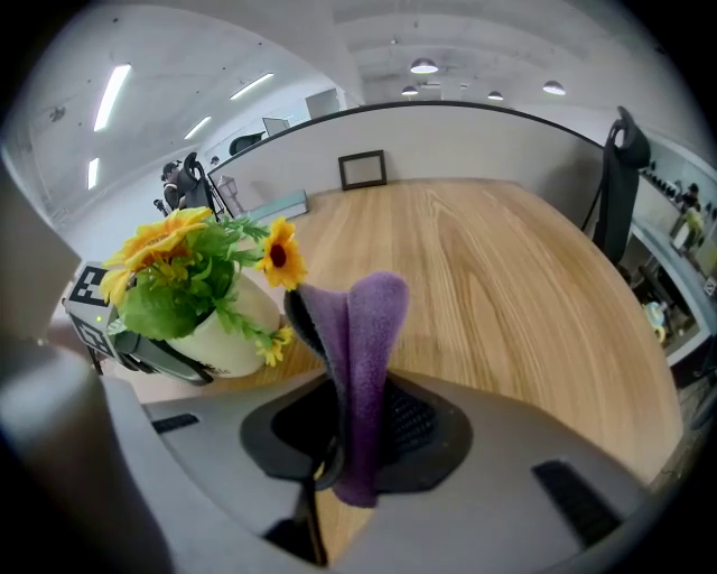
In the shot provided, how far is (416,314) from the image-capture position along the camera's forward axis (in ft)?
0.56

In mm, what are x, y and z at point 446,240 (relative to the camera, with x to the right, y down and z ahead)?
(140, -68, 248)

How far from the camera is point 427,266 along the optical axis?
0.22 meters

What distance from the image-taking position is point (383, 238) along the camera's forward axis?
283 mm

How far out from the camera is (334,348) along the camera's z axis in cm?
8.8

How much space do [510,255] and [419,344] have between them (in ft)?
0.67

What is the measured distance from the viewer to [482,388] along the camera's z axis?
109 millimetres

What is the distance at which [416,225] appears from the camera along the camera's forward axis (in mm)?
293

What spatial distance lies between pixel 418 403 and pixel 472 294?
0.515 ft

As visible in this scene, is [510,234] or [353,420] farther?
[510,234]

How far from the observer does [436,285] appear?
0.19 metres

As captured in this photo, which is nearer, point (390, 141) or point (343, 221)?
point (343, 221)

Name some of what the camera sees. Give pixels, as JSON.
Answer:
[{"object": "purple cloth", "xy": [365, 335]}]

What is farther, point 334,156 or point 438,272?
point 334,156

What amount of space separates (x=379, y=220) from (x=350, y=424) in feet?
1.09

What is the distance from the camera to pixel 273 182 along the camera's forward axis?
1.861 ft

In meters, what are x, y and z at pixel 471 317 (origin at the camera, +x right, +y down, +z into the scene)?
(0.116, 0.036, 0.155)

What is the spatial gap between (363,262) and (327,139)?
49.7 centimetres
